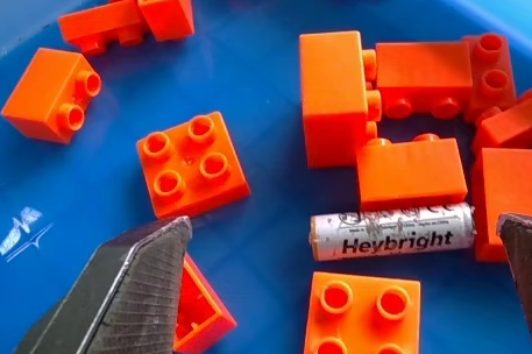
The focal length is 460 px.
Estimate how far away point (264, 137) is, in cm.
17.0
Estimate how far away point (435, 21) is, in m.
0.18
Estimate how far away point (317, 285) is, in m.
0.13
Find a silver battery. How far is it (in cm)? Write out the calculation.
Pixel: (392, 232)
Endpoints: (309, 239), (473, 225)
Size in the image = √((473 − 309)² + (239 − 225)²) = 165 px
Actual size ≈ 4.9 cm
Depth = focal length × actual size ÷ size in the image = 460 × 4.9 ÷ 165 = 13.7 cm
